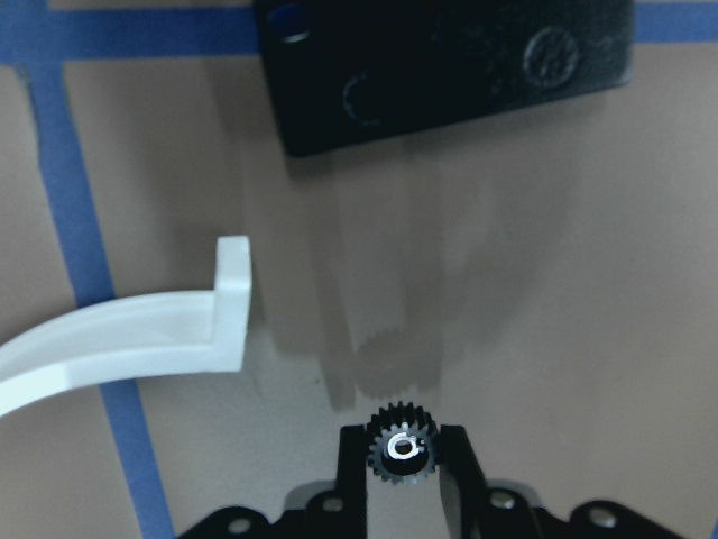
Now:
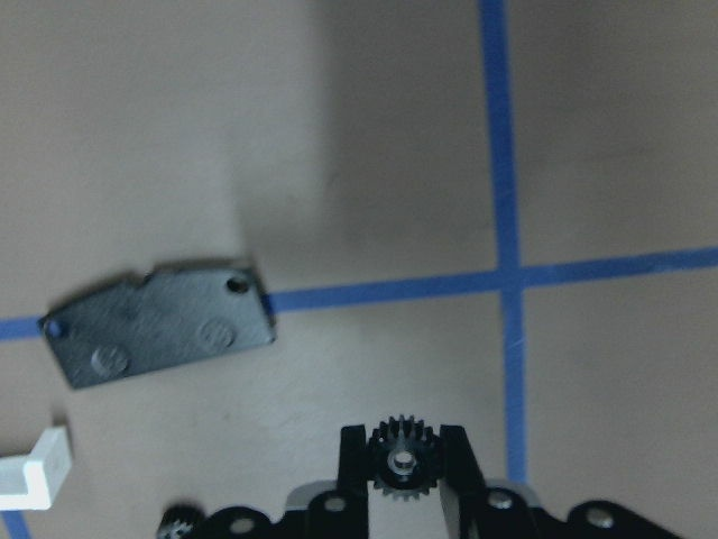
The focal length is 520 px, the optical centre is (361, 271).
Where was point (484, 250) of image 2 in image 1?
out of view
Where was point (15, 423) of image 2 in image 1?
[152, 235]
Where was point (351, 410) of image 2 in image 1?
[667, 220]
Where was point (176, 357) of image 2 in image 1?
[480, 100]
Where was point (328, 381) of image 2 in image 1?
[652, 170]
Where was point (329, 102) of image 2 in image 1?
out of view
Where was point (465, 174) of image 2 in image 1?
out of view
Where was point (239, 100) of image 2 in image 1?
out of view
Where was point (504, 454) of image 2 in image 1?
out of view
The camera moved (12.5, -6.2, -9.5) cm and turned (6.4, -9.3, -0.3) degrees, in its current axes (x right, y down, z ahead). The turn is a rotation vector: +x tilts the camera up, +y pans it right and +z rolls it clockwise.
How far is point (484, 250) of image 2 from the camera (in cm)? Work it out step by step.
Same point in image 1: out of view, so can't triangulate
Estimated depth: about 22.1 cm
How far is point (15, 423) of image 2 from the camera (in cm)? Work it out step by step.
Same point in image 1: (152, 235)
Lens distortion: small
Corrected for the turn = (152, 235) rotated by (-6.4, 9.3, 0.3) degrees = (245, 293)
Shift in x = 245 - 15 = 230 px
Pixels from centre = 245 - 361 = -116 px
Depth = (focal length * move right - pixels from centre * move ahead) / shift = (520 * 12.5 - (-116) * (-9.5)) / 230 = (6500 - 1102) / 230 = 5398 / 230 = 23.5 cm
